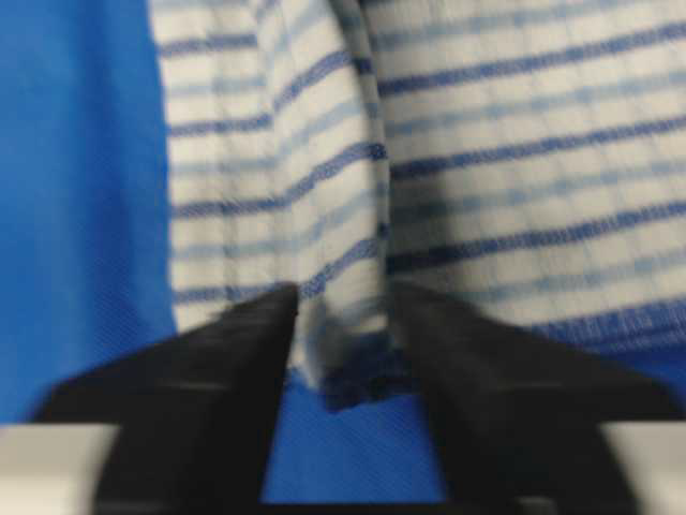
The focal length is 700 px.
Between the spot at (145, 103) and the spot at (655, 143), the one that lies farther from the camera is the spot at (145, 103).
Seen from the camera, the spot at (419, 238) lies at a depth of 20.4 centimetres.
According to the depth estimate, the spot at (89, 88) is 23.7 centimetres from the camera.
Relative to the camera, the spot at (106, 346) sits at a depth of 21.9 centimetres.
